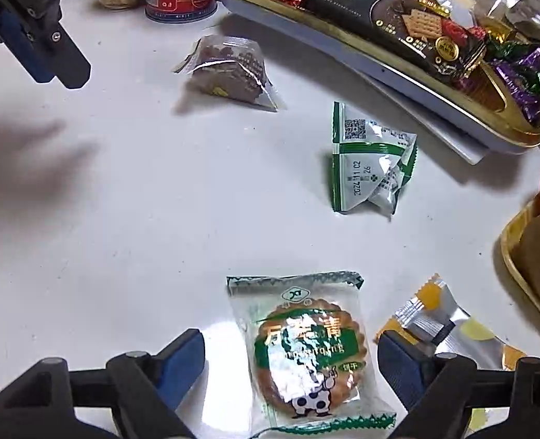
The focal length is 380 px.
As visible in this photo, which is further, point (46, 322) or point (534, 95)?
point (534, 95)

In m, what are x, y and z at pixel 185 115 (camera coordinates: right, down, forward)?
(-0.060, -0.074, 0.265)

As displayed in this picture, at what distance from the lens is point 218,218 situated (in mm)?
220

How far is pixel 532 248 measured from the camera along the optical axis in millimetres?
196

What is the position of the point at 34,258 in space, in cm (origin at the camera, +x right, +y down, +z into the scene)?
(-13.6, 2.1, 19.2)

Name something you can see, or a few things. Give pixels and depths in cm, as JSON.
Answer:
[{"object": "tray", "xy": [389, 73], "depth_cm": 25.5}, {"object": "cookie packet", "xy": [312, 353], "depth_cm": 13.9}]

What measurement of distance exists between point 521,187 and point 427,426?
0.28 metres

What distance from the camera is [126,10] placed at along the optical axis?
0.36 metres

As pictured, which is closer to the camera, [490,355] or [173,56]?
[490,355]

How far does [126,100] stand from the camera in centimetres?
27.1

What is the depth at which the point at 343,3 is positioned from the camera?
255mm

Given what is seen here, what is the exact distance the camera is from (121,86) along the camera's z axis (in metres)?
0.28

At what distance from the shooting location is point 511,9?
347 millimetres

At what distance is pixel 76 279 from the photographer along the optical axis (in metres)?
0.19

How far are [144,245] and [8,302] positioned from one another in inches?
3.43

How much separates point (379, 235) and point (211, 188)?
0.10 metres

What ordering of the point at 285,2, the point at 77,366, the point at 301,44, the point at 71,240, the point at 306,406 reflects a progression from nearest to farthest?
1. the point at 306,406
2. the point at 77,366
3. the point at 71,240
4. the point at 285,2
5. the point at 301,44

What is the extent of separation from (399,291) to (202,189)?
12.9 centimetres
